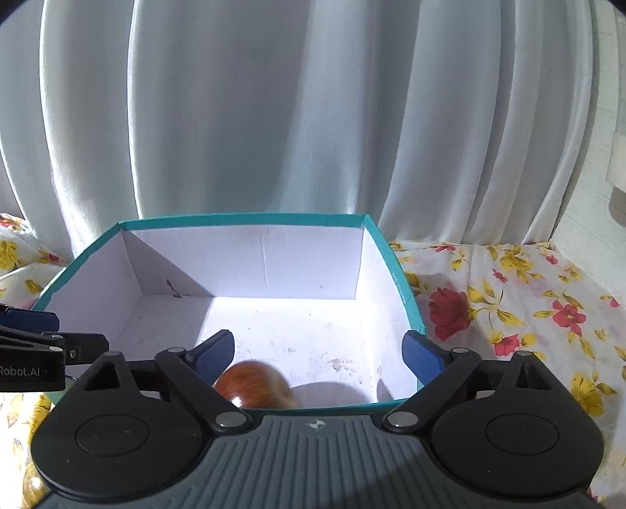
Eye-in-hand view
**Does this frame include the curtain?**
yep

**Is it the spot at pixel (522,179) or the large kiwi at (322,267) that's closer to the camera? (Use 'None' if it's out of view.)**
None

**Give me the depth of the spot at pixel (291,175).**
approximately 36.9 centimeters

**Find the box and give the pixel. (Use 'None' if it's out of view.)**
(243,219)

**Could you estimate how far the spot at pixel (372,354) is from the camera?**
approximately 25.6 centimeters

